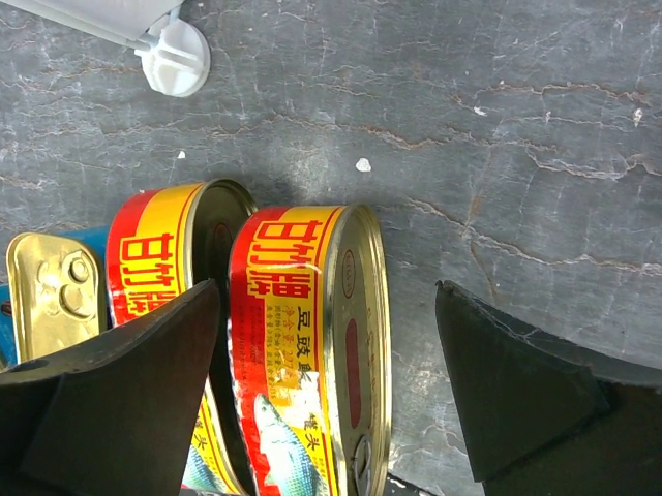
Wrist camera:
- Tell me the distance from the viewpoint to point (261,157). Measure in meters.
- About 0.203 meters
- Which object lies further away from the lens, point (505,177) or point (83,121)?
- Point (83,121)
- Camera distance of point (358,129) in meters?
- About 0.187 meters
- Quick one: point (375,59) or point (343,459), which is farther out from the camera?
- Point (375,59)
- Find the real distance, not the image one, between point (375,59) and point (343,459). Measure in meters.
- About 0.165 meters
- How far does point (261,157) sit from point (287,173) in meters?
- About 0.016 meters
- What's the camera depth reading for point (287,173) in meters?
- About 0.201 meters
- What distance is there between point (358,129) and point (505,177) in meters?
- About 0.069 meters
